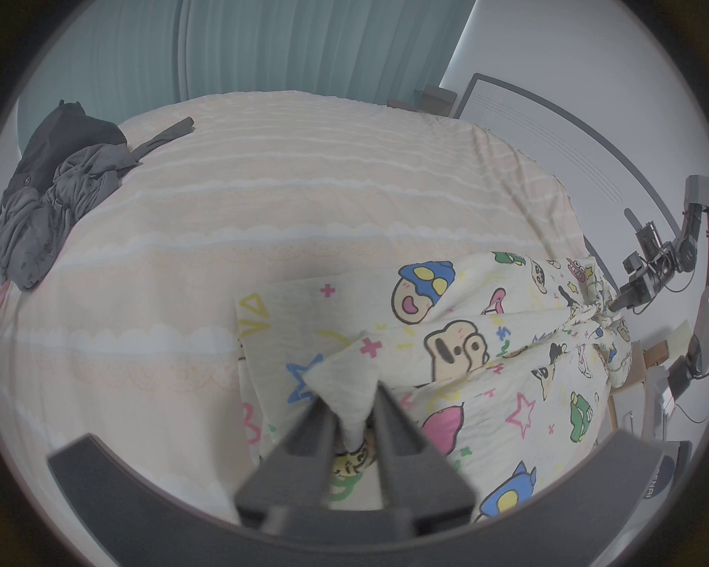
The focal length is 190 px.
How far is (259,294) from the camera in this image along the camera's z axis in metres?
0.104

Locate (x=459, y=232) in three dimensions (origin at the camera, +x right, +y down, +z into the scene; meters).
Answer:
(0.114, -0.055, 0.186)

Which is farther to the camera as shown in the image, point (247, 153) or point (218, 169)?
point (247, 153)

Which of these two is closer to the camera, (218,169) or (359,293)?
(359,293)

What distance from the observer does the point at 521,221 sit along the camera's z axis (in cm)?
28.9

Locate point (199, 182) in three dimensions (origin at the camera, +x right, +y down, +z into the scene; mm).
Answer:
(-161, -105, 152)

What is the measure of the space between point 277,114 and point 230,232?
44.7 cm

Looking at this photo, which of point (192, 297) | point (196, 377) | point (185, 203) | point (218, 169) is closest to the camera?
point (196, 377)

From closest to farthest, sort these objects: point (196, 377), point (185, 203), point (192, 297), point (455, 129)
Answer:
point (196, 377) → point (192, 297) → point (185, 203) → point (455, 129)

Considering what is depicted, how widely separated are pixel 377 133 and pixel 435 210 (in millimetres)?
306

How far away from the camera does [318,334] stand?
0.098 m

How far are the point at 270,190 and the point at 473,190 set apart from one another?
339 mm

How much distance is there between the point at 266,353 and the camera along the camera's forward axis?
87 mm

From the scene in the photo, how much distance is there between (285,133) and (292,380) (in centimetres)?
36.3

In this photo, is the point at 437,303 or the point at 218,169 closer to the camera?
the point at 437,303

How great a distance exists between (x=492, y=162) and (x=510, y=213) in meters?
0.375

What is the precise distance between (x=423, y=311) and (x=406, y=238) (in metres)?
0.071

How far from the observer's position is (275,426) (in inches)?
2.68

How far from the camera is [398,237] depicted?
15.4cm

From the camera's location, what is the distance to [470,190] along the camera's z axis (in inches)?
11.37

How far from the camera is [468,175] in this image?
347 mm

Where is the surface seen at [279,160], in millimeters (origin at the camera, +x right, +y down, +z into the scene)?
(-91, -150, 200)

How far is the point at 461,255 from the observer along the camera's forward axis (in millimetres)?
166
